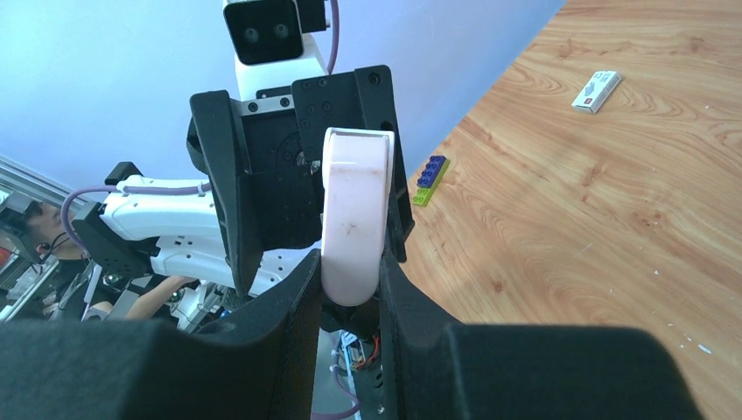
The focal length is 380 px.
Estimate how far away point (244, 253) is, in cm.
17.4
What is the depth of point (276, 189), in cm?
23.5
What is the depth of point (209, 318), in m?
1.37
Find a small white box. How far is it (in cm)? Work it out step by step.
Location: (604, 80)
Opposite edges: (581, 111), (611, 71)
Apparent span = sqrt((611 - 581)^2 + (111 - 71)^2) = 50 px
Physical span: about 6.0 cm
Depth = focal length * physical span / apparent span = 380 * 6.0 / 50 = 45.6 cm
